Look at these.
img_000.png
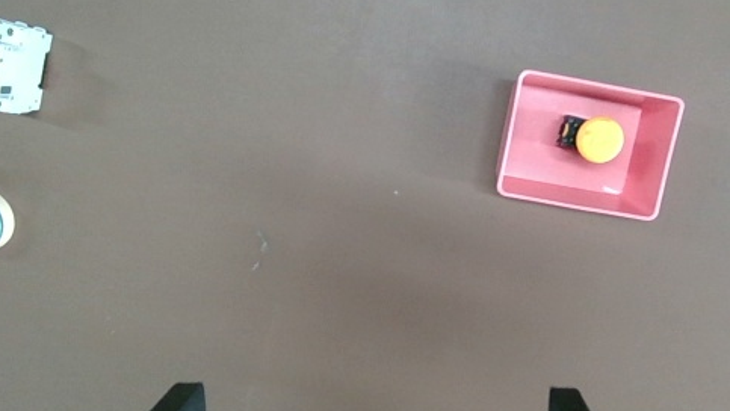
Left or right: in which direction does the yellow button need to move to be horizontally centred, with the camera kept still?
left
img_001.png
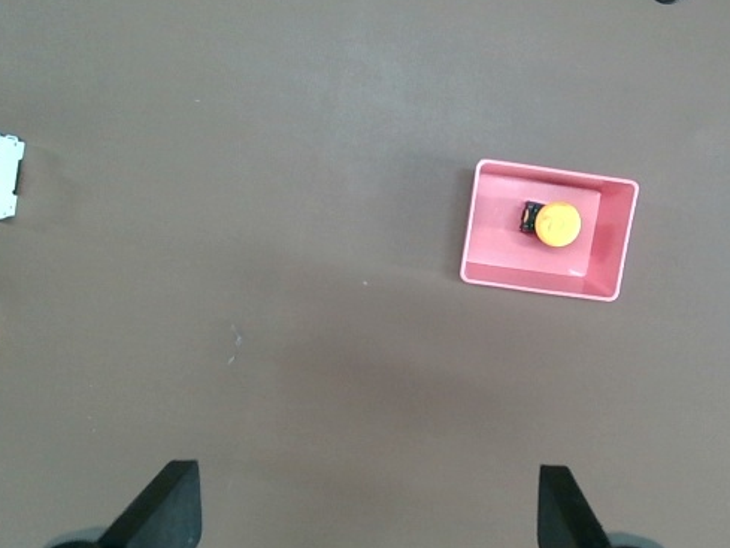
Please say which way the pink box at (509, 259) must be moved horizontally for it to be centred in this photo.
left
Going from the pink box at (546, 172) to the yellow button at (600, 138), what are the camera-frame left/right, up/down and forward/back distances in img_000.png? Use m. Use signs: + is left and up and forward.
[-0.027, 0.027, -0.086]
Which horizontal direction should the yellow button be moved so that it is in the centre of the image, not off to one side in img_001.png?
left
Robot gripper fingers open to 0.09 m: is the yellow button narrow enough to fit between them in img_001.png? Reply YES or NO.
YES
